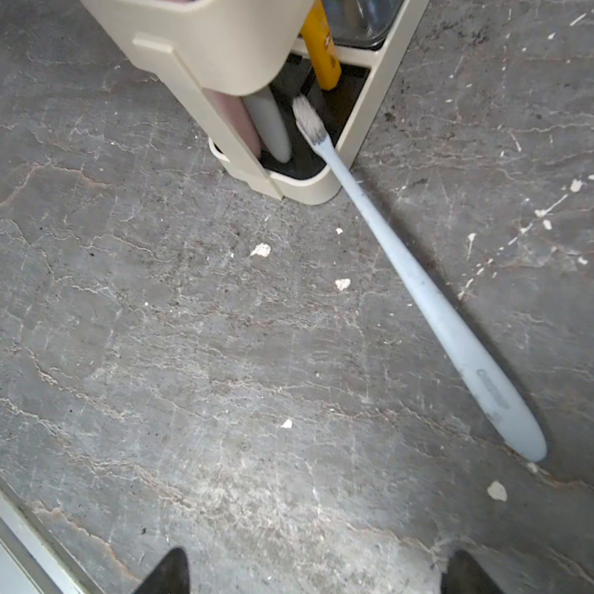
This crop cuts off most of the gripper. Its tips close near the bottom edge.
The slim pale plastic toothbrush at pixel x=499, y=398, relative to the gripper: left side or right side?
right
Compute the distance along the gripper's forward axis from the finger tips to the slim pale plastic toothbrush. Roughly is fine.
3 inches
